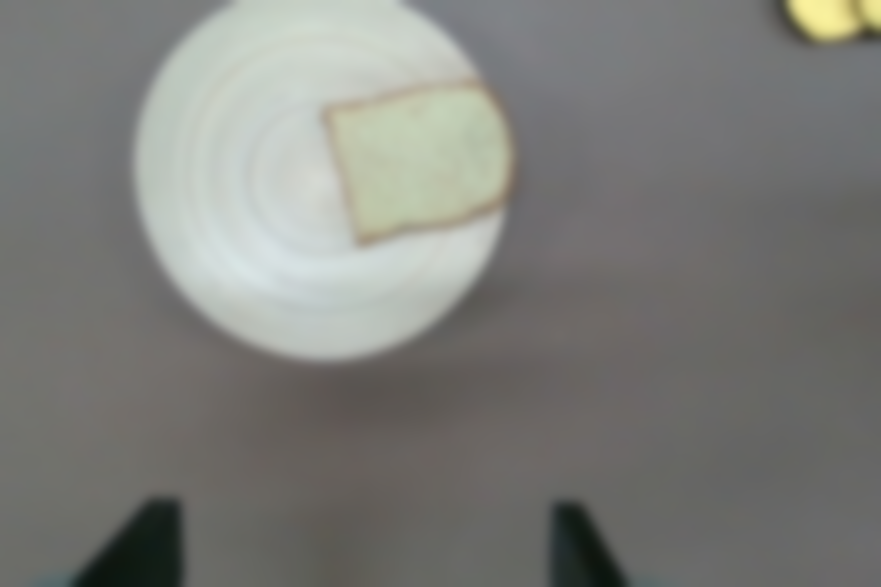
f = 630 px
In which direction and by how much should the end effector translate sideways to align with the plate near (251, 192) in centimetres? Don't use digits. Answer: Twelve centimetres left.
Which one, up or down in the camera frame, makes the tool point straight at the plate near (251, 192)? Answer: Up.
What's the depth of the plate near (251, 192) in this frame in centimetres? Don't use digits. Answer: Fifty-three centimetres.
